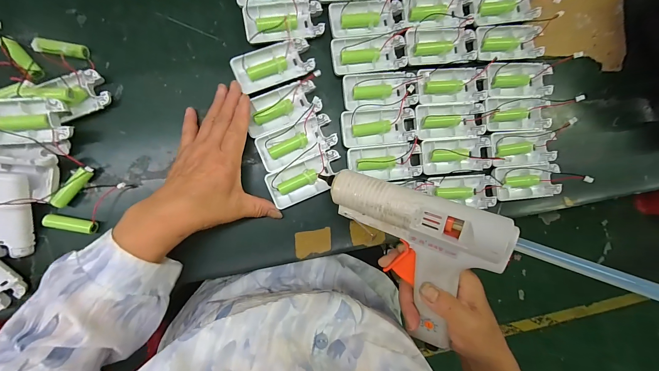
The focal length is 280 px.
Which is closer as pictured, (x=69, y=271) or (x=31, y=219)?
(x=69, y=271)

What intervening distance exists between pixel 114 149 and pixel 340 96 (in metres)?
0.281

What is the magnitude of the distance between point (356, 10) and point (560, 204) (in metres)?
0.380

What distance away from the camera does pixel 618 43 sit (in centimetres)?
38.5

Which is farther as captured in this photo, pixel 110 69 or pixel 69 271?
pixel 110 69

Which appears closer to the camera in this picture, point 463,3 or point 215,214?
point 215,214

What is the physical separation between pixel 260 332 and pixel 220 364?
0.038 m

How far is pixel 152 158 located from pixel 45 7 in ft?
0.674

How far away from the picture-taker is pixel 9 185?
29.0cm

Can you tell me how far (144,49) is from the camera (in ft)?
1.098

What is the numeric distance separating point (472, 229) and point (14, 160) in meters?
0.453

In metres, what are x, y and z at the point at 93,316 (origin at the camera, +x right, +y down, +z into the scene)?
(-0.209, 0.116, 0.247)

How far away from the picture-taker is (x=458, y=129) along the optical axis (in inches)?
14.78

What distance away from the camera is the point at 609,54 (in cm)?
38.6

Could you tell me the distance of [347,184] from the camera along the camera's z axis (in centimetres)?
28.7

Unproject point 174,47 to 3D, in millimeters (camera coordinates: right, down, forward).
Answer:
(-189, -168, 339)

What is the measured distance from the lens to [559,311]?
117.8 cm

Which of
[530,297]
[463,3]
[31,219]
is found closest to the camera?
[31,219]

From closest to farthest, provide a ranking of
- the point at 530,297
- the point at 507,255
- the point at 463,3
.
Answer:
1. the point at 507,255
2. the point at 463,3
3. the point at 530,297

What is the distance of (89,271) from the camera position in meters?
0.251

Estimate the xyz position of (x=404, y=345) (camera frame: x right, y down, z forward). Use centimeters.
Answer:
(7.4, 15.9, 27.7)

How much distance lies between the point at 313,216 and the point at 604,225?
1.414 m

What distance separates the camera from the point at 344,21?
0.352 m
